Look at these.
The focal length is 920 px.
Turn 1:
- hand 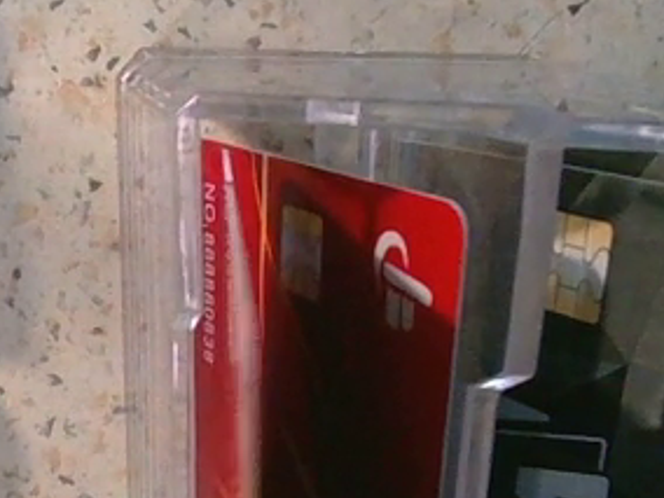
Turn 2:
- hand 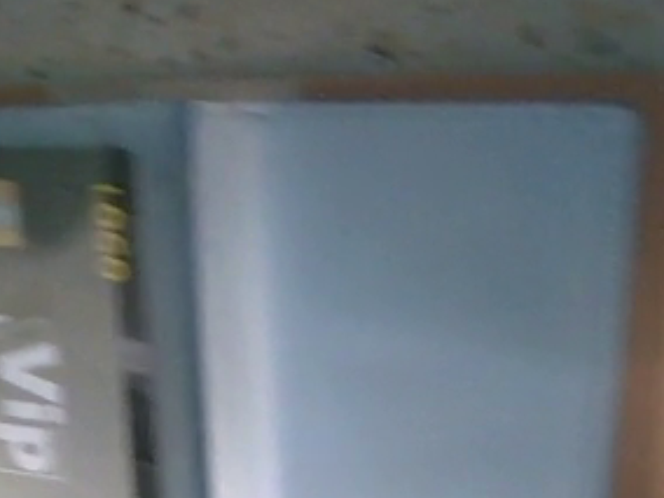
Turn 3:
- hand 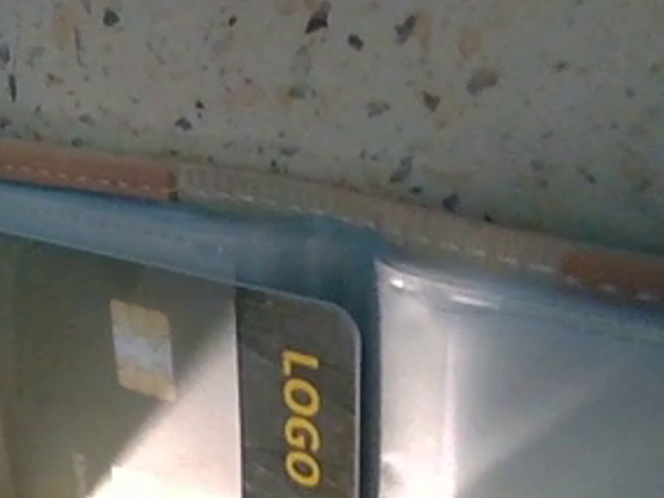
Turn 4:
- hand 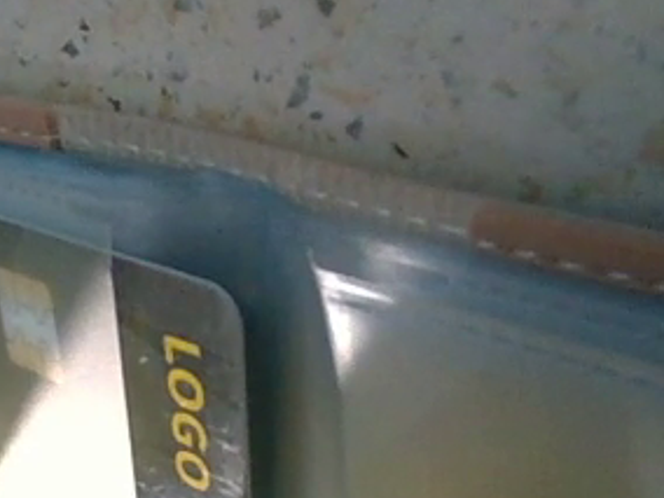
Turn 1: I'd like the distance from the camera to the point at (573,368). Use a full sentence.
The camera sees the point at (573,368) at a depth of 4.0 inches.
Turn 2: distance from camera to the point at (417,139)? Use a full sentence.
The z-distance from the camera to the point at (417,139) is 5.0 inches.
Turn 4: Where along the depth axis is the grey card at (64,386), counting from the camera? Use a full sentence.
The range from the camera to the grey card at (64,386) is 3.7 inches.
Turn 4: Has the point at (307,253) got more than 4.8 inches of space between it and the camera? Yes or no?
no
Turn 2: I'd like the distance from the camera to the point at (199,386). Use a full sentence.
The point at (199,386) sits 5.6 inches from the camera.
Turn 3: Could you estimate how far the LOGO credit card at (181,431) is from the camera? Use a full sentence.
The camera is separated from the LOGO credit card at (181,431) by 4.2 inches.
